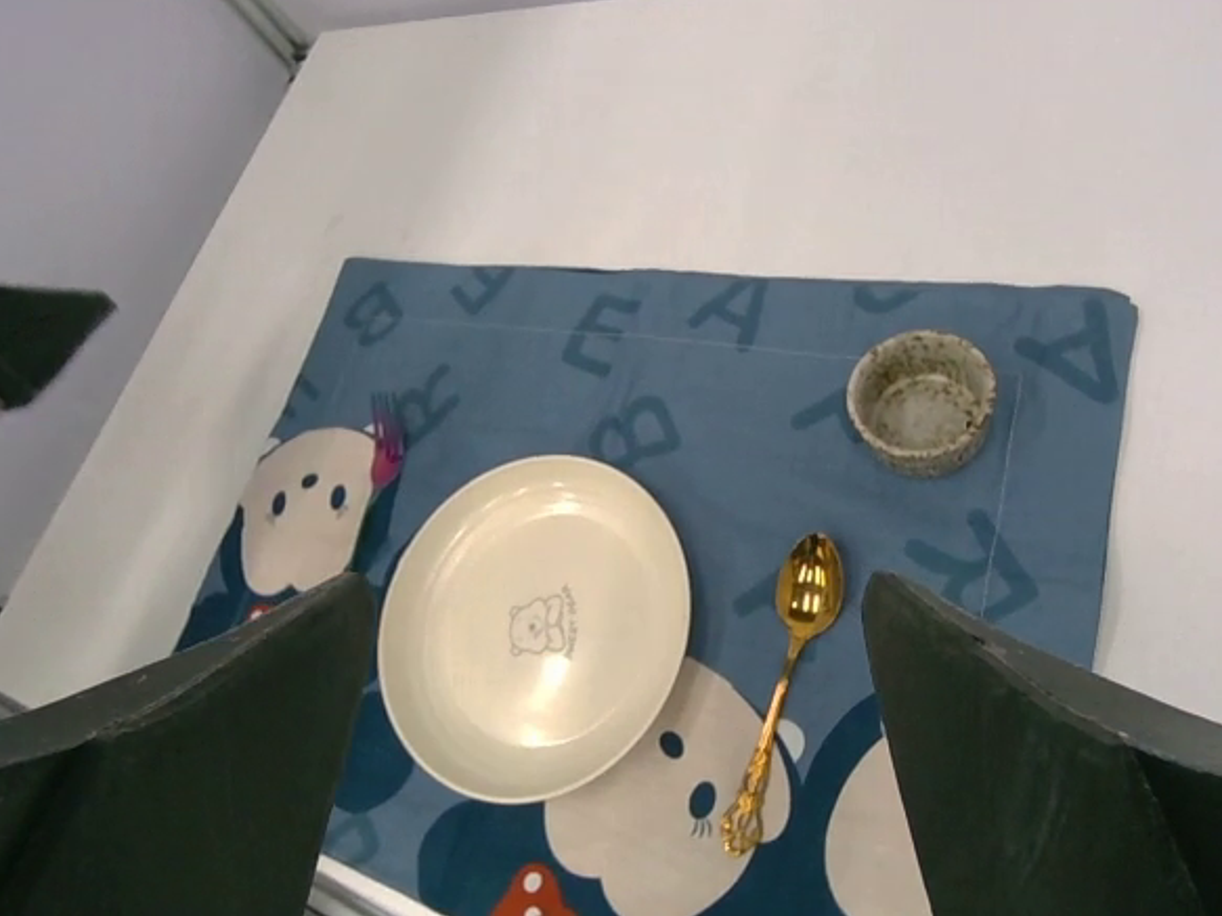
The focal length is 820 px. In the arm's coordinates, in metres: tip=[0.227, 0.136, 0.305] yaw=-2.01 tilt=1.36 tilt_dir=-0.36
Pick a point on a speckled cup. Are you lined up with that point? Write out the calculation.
Speckled cup: pixel (923, 388)
Spot straight below the gripper: (848, 777)
Offset right in the image ≈ 0.065 m
Offset up in the image ≈ 0.200 m
Image right, in the arm's axes = (cos(yaw), sin(yaw)) = (cos(-2.01), sin(-2.01)) = (-0.425, -0.905)
Image up, in the arm's axes = (-sin(yaw), cos(yaw)) = (0.905, -0.425)
Move = offset right × image right + offset up × image up = 0.065 × (-0.425, -0.905) + 0.200 × (0.905, -0.425) = (0.153, -0.144) m
Goal = tip + move = (0.227, 0.136) + (0.153, -0.144) = (0.380, -0.008) m
Length of the move = √(0.153² + (-0.144)²) = 0.210 m
Lined up (within 0.02 m)? 0.210 ≥ 0.02, so no
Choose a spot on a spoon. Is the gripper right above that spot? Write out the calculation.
Spoon: pixel (812, 587)
Spot straight below the gripper: (848, 777)
Offset right in the image ≈ -0.005 m
Offset up in the image ≈ 0.089 m
Image right, in the arm's axes = (cos(yaw), sin(yaw)) = (cos(-2.01), sin(-2.01)) = (-0.425, -0.905)
Image up, in the arm's axes = (-sin(yaw), cos(yaw)) = (0.905, -0.425)
Move = offset right × image right + offset up × image up = -0.005 × (-0.425, -0.905) + 0.089 × (0.905, -0.425) = (0.083, -0.033) m
Goal = tip + move = (0.227, 0.136) + (0.083, -0.033) = (0.310, 0.103) m
Length of the move = √(0.083² + (-0.033)²) = 0.089 m
Lined up (within 0.02 m)? 0.089 ≥ 0.02, so no
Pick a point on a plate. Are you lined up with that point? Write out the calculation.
Plate: pixel (533, 640)
Spot straight below the gripper: (848, 777)
Offset right in the image ≈ -0.172 m
Offset up in the image ≈ 0.085 m
Image right, in the arm's axes = (cos(yaw), sin(yaw)) = (cos(-2.01), sin(-2.01)) = (-0.425, -0.905)
Image up, in the arm's axes = (-sin(yaw), cos(yaw)) = (0.905, -0.425)
Move = offset right × image right + offset up × image up = -0.172 × (-0.425, -0.905) + 0.085 × (0.905, -0.425) = (0.150, 0.120) m
Goal = tip + move = (0.227, 0.136) + (0.150, 0.120) = (0.377, 0.256) m
Length of the move = √(0.150² + 0.120²) = 0.192 m
Lined up (within 0.02 m)? 0.192 ≥ 0.02, so no
